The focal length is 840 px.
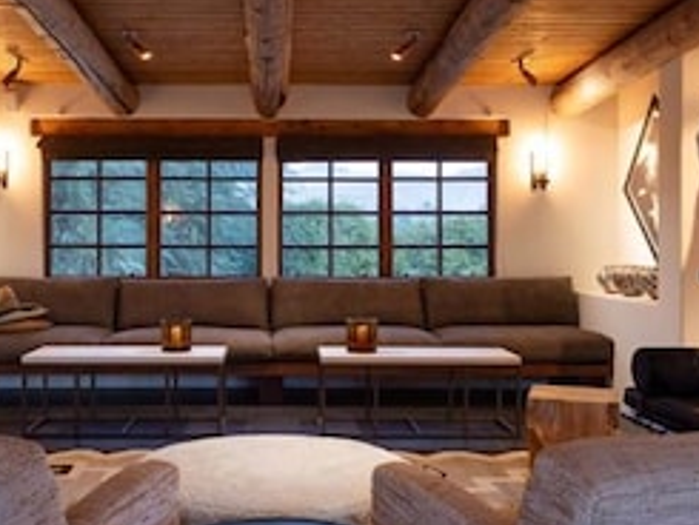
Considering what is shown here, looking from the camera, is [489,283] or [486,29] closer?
[486,29]

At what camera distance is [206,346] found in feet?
17.5

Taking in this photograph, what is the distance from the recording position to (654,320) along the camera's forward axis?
17.5 ft

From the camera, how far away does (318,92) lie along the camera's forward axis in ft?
21.8

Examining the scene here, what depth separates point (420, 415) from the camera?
218 inches

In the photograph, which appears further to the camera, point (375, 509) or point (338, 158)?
point (338, 158)

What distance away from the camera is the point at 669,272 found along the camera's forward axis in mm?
5137

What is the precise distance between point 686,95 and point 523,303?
6.89 ft

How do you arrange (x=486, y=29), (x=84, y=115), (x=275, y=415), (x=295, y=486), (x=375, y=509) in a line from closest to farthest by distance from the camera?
(x=375, y=509) < (x=295, y=486) < (x=486, y=29) < (x=275, y=415) < (x=84, y=115)

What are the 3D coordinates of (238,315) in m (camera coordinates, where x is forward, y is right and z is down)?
(6.32, -0.86, 0.40)

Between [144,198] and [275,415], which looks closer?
[275,415]

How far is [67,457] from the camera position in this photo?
303cm

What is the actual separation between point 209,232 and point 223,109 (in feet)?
3.22

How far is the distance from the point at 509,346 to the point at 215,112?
2.87m

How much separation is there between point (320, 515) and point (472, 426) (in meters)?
3.08

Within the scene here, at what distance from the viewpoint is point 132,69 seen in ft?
20.1

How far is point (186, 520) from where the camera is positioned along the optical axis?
2.25m

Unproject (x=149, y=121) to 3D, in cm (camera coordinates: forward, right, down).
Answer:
(648, -158, -110)

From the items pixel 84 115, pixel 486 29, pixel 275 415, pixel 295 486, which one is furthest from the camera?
pixel 84 115

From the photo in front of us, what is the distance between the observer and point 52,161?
6.50m

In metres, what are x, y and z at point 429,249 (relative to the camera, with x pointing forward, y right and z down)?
(6.90, 0.62, -0.11)

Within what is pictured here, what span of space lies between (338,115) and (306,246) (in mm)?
1071

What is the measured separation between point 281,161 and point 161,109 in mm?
1027
